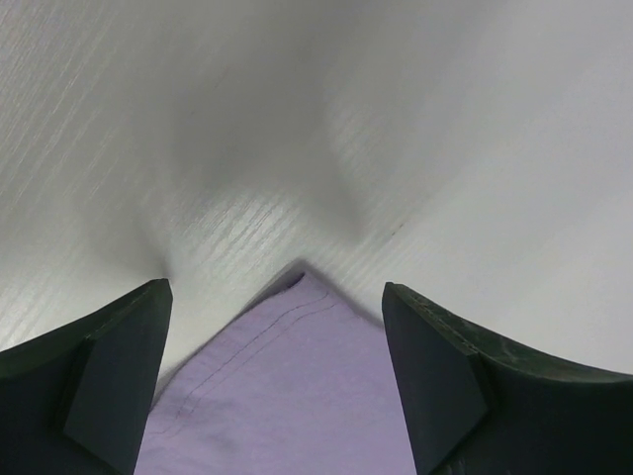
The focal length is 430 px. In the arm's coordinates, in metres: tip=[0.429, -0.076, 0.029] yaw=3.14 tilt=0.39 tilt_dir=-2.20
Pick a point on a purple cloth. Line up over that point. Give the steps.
Purple cloth: at (278, 405)
Where the gripper would land: (266, 270)
Gap right in the image ≈ 0.005 m
Gap up in the image ≈ -0.085 m
Image right, in the arm's axes = (cos(yaw), sin(yaw)) = (cos(3.14), sin(3.14)) = (-1.000, 0.002)
Image up, in the arm's axes = (-sin(yaw), cos(yaw)) = (-0.002, -1.000)
Move = gap right × image right + gap up × image up = 0.005 × (-1.000, 0.002) + (-0.085) × (-0.002, -1.000) = (-0.005, 0.085) m
New position = tip + move = (0.429, -0.076) + (-0.005, 0.085) = (0.424, 0.009) m
Distance to move = √((-0.005)² + 0.085²) = 0.085 m
Already lined up (within 0.02 m)? 0.085 ≥ 0.02, so no
